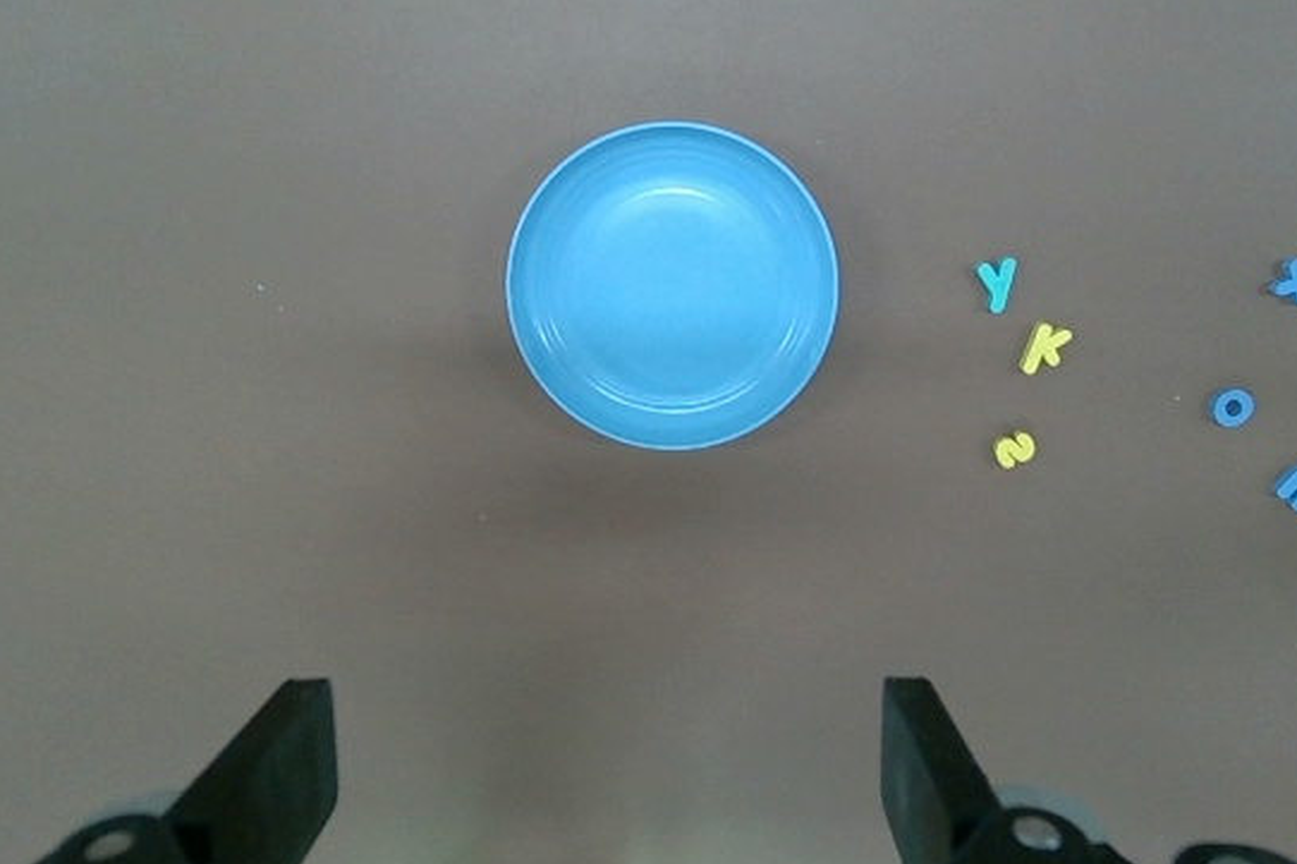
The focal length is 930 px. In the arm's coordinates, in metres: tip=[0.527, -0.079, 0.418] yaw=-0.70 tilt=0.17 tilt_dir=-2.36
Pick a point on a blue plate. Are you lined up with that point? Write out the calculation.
Blue plate: at (671, 254)
Going straight down, the gripper lands at: (663, 276)
Offset right in the image ~ 0.005 m
Offset up in the image ~ 0.013 m
Image right, in the arm's axes = (cos(yaw), sin(yaw)) = (cos(-0.70), sin(-0.70)) = (0.765, -0.644)
Image up, in the arm's axes = (-sin(yaw), cos(yaw)) = (0.644, 0.765)
Move = offset right * image right + offset up * image up = 0.005 * (0.765, -0.644) + 0.013 * (0.644, 0.765) = (0.012, 0.007) m
Goal = tip + move = (0.527, -0.079) + (0.012, 0.007) = (0.539, -0.072) m
Distance to move = sqrt(0.012**2 + 0.007**2) = 0.014 m
Lined up (within 0.02 m)? 0.014 < 0.02, so yes
